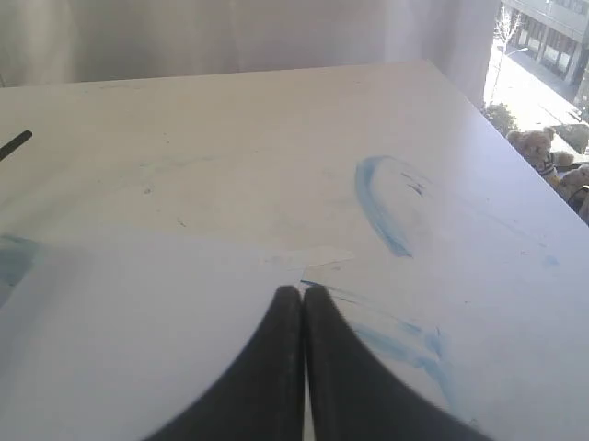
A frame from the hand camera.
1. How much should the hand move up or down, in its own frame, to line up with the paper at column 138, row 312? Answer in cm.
Down 11.0 centimetres
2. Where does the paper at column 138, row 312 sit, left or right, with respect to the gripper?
Left
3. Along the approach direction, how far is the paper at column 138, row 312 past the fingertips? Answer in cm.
Roughly 17.0 centimetres
